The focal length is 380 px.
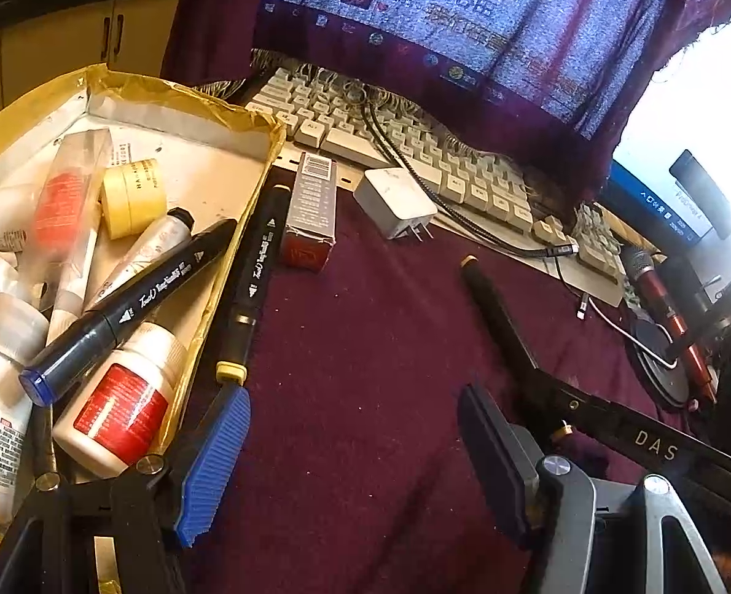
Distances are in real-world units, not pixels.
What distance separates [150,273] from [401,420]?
12.9cm

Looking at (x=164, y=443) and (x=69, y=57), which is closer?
(x=164, y=443)

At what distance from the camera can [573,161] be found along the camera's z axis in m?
0.319

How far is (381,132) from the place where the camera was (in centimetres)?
29.6

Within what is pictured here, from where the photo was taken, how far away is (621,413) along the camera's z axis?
12.6cm

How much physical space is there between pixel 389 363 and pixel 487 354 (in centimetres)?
6.9

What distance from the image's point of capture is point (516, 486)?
0.070 metres

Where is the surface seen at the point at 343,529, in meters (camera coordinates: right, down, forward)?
(-0.008, 0.092, 0.129)

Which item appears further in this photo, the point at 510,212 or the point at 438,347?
the point at 510,212

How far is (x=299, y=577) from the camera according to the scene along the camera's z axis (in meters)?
0.110

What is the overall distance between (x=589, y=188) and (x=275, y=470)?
1.150 ft

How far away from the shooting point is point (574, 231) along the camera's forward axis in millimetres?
347

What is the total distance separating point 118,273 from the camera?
13.8 cm

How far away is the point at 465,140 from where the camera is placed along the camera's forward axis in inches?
12.86

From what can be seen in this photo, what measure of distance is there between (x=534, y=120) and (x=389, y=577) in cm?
37.8

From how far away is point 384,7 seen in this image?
11.02 inches

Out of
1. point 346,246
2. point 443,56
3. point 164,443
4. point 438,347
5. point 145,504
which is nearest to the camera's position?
point 145,504

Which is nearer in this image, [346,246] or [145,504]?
[145,504]

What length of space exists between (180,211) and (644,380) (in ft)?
1.256

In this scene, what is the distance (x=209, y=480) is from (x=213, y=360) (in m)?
0.081

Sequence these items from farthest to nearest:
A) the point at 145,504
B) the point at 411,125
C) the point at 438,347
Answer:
the point at 411,125 > the point at 438,347 > the point at 145,504

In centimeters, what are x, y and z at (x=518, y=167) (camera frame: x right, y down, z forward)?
(16.7, -13.9, 36.7)

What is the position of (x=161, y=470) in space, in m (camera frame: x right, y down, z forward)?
(-0.045, 0.039, 0.070)
